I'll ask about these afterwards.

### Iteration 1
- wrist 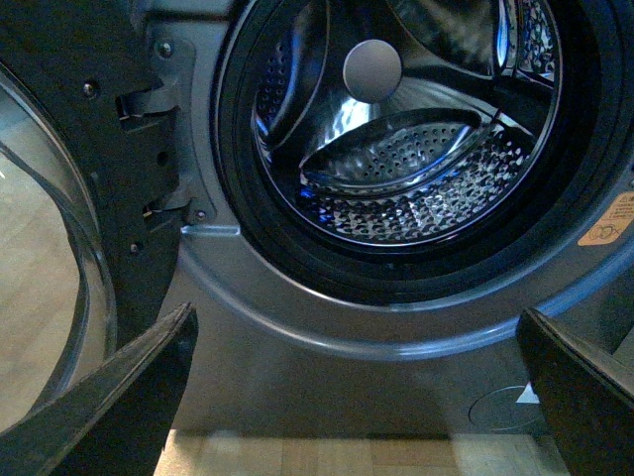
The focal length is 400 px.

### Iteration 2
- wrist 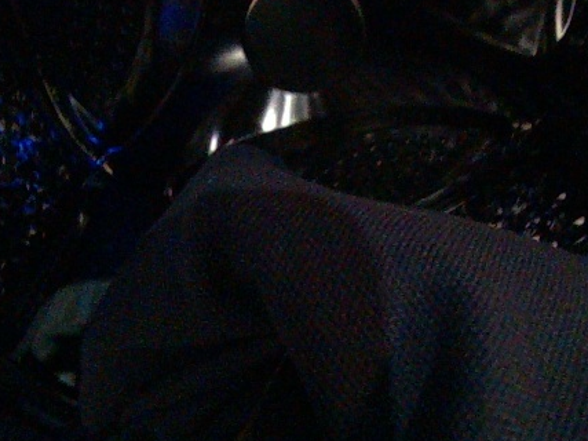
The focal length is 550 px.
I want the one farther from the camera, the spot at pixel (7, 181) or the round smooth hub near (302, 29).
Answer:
round smooth hub near (302, 29)
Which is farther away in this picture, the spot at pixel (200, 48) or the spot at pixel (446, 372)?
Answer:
spot at pixel (200, 48)
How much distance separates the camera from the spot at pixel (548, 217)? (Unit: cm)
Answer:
48.1
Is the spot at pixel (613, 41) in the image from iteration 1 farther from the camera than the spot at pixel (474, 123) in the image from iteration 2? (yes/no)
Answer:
No
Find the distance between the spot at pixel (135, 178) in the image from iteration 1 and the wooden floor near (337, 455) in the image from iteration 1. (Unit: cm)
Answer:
49.5
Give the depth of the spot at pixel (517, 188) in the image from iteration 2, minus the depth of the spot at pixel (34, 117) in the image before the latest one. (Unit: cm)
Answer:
31.3
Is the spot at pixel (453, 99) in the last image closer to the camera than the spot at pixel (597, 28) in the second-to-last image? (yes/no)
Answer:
No
